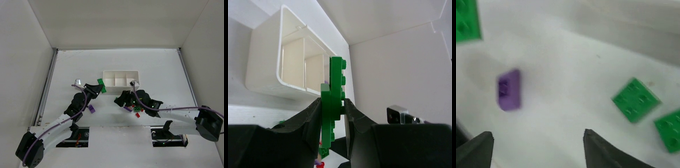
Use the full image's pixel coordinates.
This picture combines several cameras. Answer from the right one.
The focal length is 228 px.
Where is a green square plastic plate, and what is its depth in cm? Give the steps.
Location: (636, 99)
Opposite edges: (623, 87), (647, 113)
Apparent size = sqrt((647 - 623)^2 + (113 - 87)^2) = 35 px
True size ≈ 3.2 cm
Depth = focal length * true size / apparent size = 228 * 3.2 / 35 = 20.8 cm
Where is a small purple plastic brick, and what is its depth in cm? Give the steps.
Location: (509, 89)
Opposite edges: (509, 71), (509, 110)
Apparent size = 110 - 71 = 39 px
True size ≈ 5.9 cm
Depth = focal length * true size / apparent size = 228 * 5.9 / 39 = 34.5 cm
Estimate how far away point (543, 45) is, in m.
0.325
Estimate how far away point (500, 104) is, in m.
0.345
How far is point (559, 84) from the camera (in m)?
0.299
